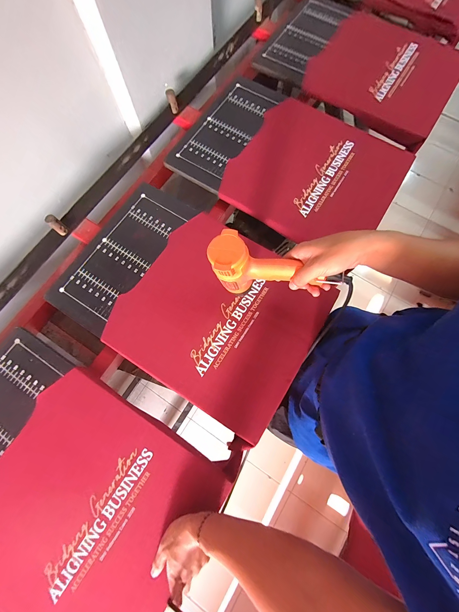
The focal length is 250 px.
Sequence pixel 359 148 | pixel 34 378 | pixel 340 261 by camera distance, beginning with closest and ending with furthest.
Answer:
pixel 340 261
pixel 34 378
pixel 359 148

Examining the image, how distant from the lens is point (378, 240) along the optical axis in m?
0.325

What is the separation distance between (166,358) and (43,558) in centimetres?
42.6

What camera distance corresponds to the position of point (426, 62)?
0.851m

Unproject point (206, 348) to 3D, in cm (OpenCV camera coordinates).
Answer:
(-5.2, 9.7, 56.0)

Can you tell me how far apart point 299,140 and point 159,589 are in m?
1.092

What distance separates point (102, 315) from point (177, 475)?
1.254 feet

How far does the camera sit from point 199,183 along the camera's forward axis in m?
0.694

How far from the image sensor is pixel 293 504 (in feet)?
4.065

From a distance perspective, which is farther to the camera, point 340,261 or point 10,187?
point 10,187

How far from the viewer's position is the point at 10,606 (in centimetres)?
44.6

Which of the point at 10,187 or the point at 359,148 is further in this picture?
the point at 359,148

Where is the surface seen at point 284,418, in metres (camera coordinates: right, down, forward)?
(0.134, 0.278, 0.603)

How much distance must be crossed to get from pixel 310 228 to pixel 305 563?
2.084 ft

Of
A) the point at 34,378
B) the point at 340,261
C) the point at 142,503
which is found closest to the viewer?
the point at 340,261

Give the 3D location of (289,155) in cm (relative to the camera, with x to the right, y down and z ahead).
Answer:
(17.2, -43.3, 70.5)

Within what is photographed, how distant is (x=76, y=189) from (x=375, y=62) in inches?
44.75

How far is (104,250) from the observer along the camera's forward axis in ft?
2.053

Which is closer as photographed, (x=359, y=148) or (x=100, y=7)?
(x=100, y=7)

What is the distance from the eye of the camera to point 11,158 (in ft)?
2.054

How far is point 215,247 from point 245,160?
475 mm

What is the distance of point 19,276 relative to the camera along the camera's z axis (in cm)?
61.9

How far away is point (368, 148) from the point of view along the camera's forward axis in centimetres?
72.1
